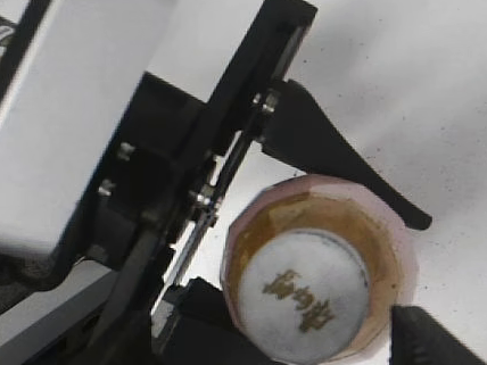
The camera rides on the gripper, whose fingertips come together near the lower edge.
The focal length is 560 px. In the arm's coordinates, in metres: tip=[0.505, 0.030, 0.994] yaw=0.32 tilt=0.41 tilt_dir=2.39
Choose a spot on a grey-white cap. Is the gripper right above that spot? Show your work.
Grey-white cap: at (304, 296)
Going straight down, the gripper lands at: (275, 347)
Gap right in the picture ≈ 0.006 m
Gap up in the picture ≈ 0.012 m
Picture right, in the arm's axes = (cos(yaw), sin(yaw)) = (cos(0.32), sin(0.32)) = (0.949, 0.315)
Picture up, in the arm's axes = (-sin(yaw), cos(yaw)) = (-0.315, 0.949)
Move = gap right × picture right + gap up × picture up = 0.006 × (0.949, 0.315) + 0.012 × (-0.315, 0.949) = (0.002, 0.013) m
New position = tip + move = (0.505, 0.030) + (0.002, 0.013) = (0.507, 0.043) m
Length of the move = √(0.002² + 0.013²) = 0.013 m
Lined up (within 0.02 m)? 0.013 < 0.02, so yes
